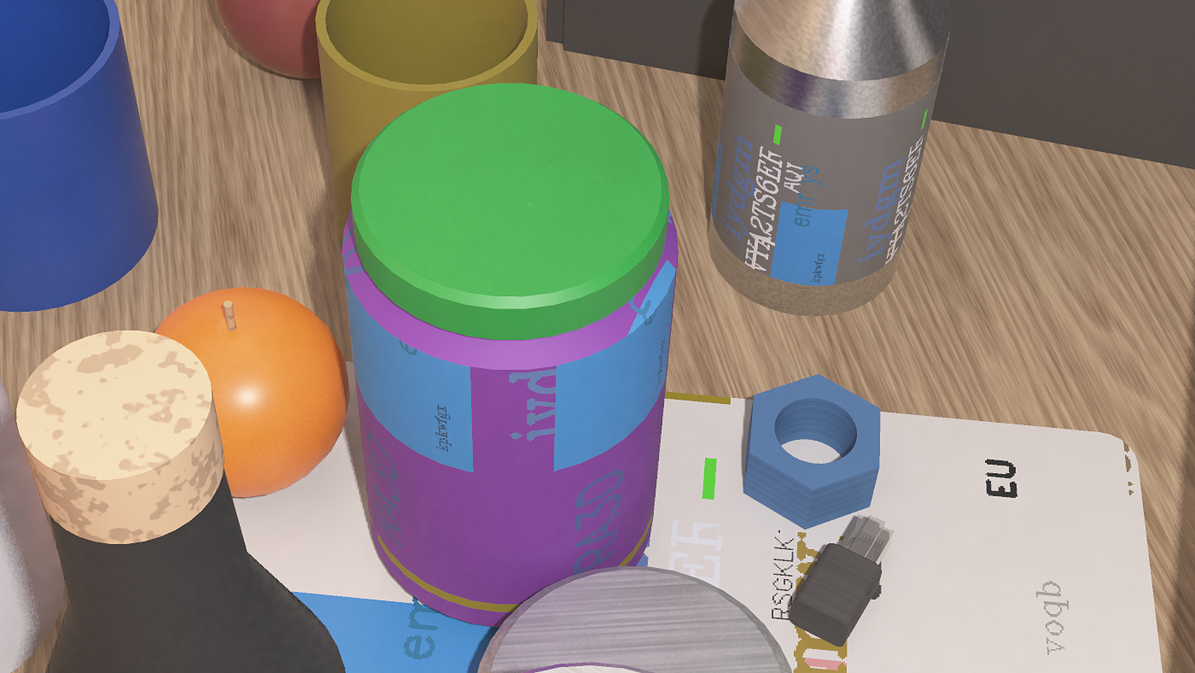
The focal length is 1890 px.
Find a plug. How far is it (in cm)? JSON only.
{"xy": [842, 582], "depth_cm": 53.8}
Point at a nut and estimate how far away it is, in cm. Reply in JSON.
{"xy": [822, 423], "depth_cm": 58.0}
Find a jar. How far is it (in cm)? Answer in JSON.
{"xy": [509, 342], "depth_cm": 44.6}
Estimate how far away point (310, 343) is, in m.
0.540
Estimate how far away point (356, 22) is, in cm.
60.1
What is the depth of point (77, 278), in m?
0.608
